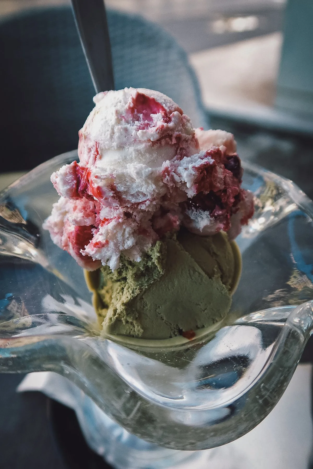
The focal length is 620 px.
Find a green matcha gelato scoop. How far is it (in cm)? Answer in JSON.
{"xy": [169, 287], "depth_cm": 23.2}
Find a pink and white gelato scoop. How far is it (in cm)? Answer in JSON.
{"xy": [143, 181], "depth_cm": 21.2}
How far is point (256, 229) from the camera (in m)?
0.267
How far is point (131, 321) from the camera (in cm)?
23.0
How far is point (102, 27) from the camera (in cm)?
24.9
